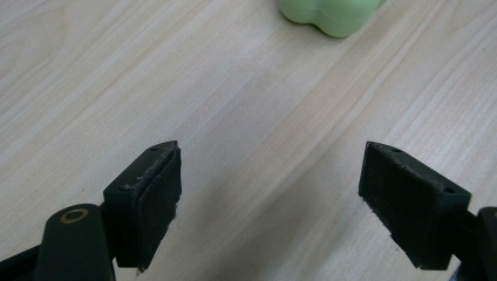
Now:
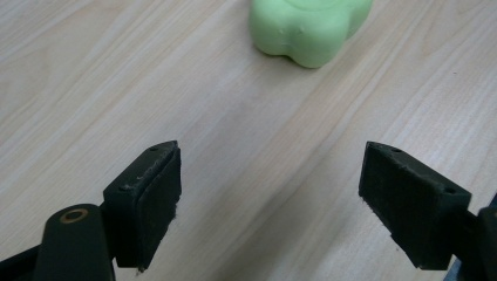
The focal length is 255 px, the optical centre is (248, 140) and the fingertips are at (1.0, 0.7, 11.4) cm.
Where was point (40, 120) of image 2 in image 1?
[55, 80]
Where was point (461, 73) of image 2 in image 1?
[489, 48]
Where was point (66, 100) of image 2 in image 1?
[83, 60]
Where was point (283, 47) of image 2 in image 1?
[311, 13]
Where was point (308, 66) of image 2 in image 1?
[336, 35]
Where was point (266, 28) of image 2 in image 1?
out of view
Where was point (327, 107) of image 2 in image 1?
[350, 80]
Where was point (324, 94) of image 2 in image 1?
[349, 65]
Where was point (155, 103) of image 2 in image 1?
[176, 67]
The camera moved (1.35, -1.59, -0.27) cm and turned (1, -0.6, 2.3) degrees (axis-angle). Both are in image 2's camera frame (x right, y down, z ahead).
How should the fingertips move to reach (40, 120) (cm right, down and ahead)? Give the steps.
Match in image 1: (55, 80)
Lens distortion: small
With the camera's turn undone = (55, 80) rotated by (-1, 0.6, -2.3) degrees = (58, 93)
Disparity in y = 93 - 120 = -27 px
Pixels from centre = 93 - 140 = -47 px
Depth = (focal length · move down - pixels from centre · move ahead) / disparity = (255 · (-1.59) - (-47) · (-0.27)) / (-27) = (-405.45 - 12.69) / (-27) = -418.14 / (-27) = 15.5 cm
Right of the camera ≈ -12.8 cm
Down from the camera ≈ -1.3 cm
From the fingertips = (right, down, depth) - fingertips = (-12.8, -1.3, 15.5) - (1.0, 0.7, 11.4) = (-13.8, -2.0, 4.1) cm
Would the fingertips close on that exact spot? no
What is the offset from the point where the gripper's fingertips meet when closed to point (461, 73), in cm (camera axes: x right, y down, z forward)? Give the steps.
Match in image 1: (489, 48)
Lens distortion: small
With the camera's turn undone = (489, 48) rotated by (-1, 0.6, -2.3) degrees = (489, 42)
Disparity in y = 42 - 73 = -31 px
Pixels from centre = 42 - 140 = -98 px
Depth = (focal length · move down - pixels from centre · move ahead) / disparity = (255 · (-1.59) - (-98) · (-0.27)) / (-31) = (-405.45 - 26.46) / (-31) = -431.91 / (-31) = 13.9 cm
Right of the camera = (x - centre x) · depth / focal length = (461 - 248) · 13.9 / 255 = 11.6 cm
Down from the camera = (y - centre y) · depth / focal length = (73 - 140) · 13.9 / 255 = -3.7 cm
From the fingertips = (right, down, depth) - fingertips = (11.6, -3.7, 13.9) - (1.0, 0.7, 11.4) = (10.6, -4.4, 2.5) cm
Would the fingertips close on that exact spot? no
